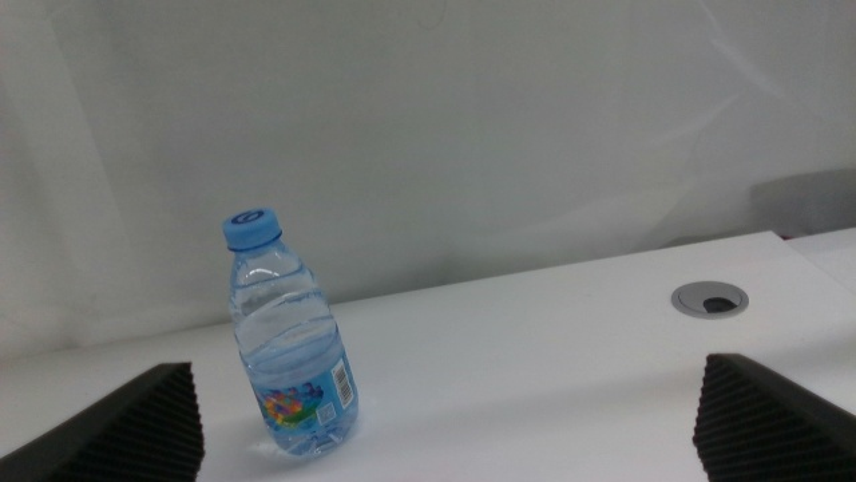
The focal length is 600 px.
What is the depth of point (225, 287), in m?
0.600
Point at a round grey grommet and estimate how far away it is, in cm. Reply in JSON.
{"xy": [712, 300], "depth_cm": 48.8}
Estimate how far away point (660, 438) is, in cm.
36.5
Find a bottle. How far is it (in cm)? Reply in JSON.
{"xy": [286, 328], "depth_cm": 37.0}
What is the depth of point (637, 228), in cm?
61.9
